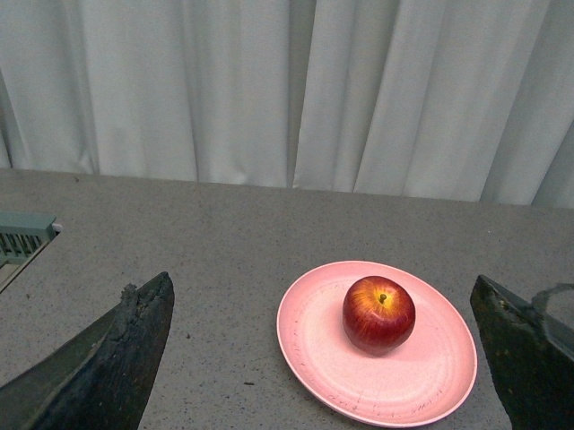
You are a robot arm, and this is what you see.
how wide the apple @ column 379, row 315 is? 7.6 centimetres, roughly.
